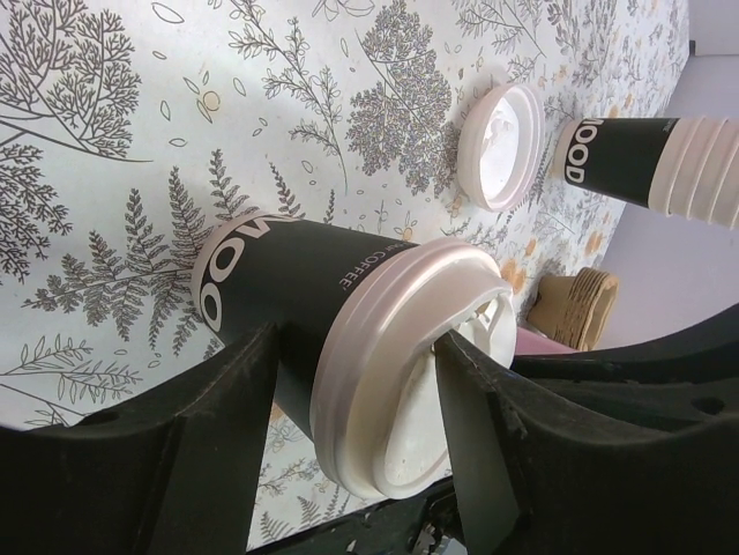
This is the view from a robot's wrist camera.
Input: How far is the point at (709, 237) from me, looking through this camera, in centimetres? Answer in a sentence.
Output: The camera sees the point at (709, 237) at a depth of 71 centimetres.
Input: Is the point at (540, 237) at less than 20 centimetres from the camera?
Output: no
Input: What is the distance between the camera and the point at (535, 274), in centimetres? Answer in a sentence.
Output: From the viewpoint of this photo, the point at (535, 274) is 53 centimetres away.
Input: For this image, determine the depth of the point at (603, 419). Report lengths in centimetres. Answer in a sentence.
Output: In this image, the depth of the point at (603, 419) is roughly 7 centimetres.
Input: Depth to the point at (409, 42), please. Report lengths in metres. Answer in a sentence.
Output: The depth of the point at (409, 42) is 0.25 metres.
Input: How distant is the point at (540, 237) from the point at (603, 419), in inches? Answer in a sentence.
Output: The distance of the point at (603, 419) from the point at (540, 237) is about 18 inches.
